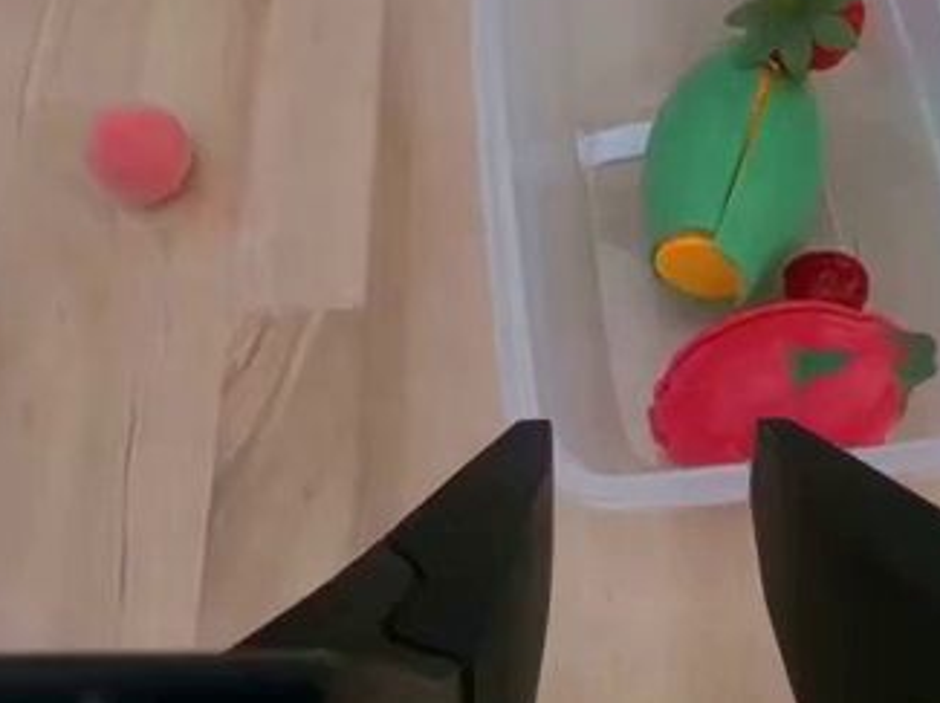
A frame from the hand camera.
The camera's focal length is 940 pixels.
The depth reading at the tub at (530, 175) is 23.1 centimeters.
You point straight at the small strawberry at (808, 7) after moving 5.3 centimeters right and 3.9 centimeters up.
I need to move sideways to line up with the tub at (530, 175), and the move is 2.3 centimeters left.
